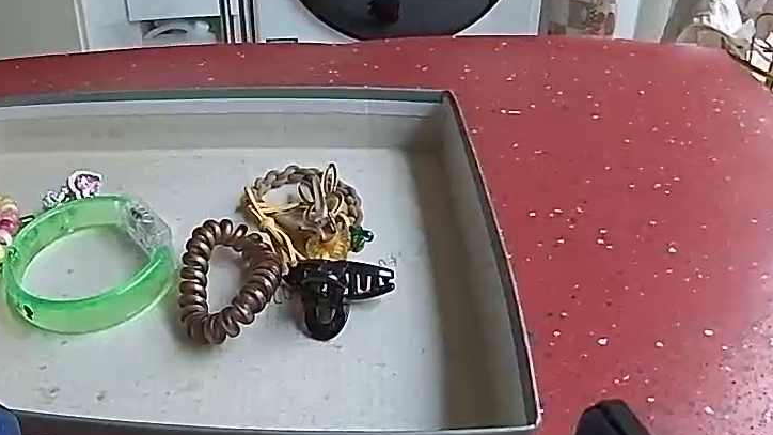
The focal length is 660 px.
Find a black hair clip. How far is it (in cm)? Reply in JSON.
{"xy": [327, 284], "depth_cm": 23.8}
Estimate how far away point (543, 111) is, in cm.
38.5
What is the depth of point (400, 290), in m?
0.26
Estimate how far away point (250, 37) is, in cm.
124.4
